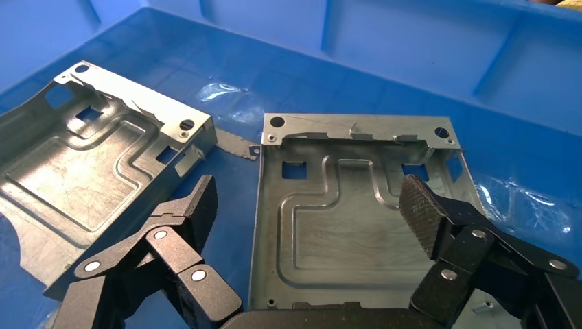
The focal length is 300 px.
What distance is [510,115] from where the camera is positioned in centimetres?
30.9

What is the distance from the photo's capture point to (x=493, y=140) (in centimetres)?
29.1

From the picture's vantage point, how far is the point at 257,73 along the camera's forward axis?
0.34 m

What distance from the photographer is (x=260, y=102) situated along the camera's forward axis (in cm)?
31.2

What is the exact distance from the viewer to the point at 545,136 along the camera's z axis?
0.29 m

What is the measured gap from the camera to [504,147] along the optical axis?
286 mm

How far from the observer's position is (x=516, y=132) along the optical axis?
0.972 ft

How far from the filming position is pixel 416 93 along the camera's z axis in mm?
326
